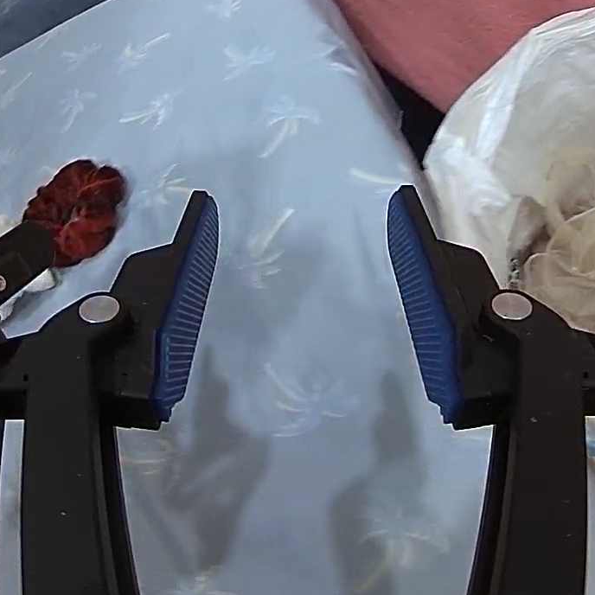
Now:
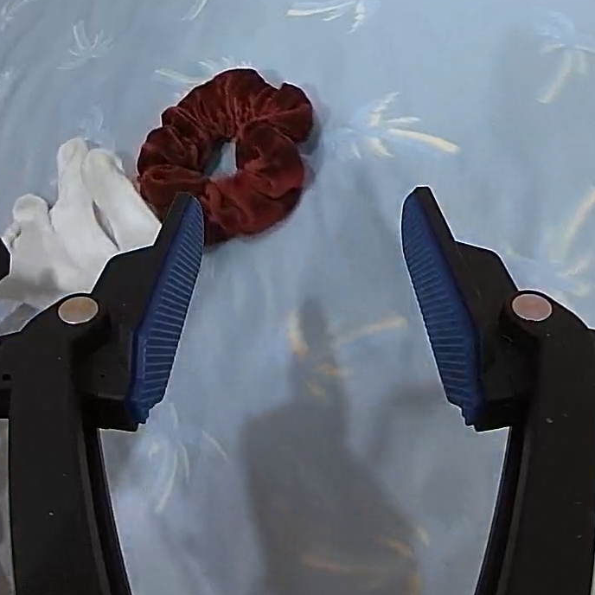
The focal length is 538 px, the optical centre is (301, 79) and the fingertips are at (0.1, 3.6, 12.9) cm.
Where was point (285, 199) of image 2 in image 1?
[103, 233]
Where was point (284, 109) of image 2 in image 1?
[102, 180]
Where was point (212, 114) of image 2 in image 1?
[65, 188]
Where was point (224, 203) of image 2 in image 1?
[66, 239]
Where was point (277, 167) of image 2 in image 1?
[94, 213]
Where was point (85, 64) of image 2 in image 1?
out of view
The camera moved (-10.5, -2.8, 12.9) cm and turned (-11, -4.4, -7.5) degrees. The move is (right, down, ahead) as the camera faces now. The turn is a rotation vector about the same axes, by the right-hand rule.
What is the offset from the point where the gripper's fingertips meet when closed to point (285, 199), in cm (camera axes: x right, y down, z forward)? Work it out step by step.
Match in image 1: (103, 233)
Lens distortion: too large to triangulate
Depth ≈ 21.9 cm
Right of the camera = (x - centre x) * depth / focal length = (285 - 301) * 21.9 / 538 = -0.7 cm
Down from the camera = (y - centre y) * depth / focal length = (199 - 79) * 21.9 / 538 = 4.9 cm
Offset = (right, down, depth) - fingertips = (-0.7, 4.9, 21.9) - (0.1, 3.6, 12.9) = (-0.8, 1.3, 9.0) cm
Between the fingers? no
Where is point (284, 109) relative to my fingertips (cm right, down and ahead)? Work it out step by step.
Match in image 1: (102, 180)
Lens distortion: too large to triangulate
Depth ≈ 23.5 cm
Right of the camera = (x - centre x) * depth / focal length = (284 - 301) * 23.5 / 538 = -0.7 cm
Down from the camera = (y - centre y) * depth / focal length = (109 - 79) * 23.5 / 538 = 1.3 cm
Offset = (right, down, depth) - fingertips = (-0.7, 1.3, 23.5) - (0.1, 3.6, 12.9) = (-0.8, -2.3, 10.6) cm
Between the fingers? no
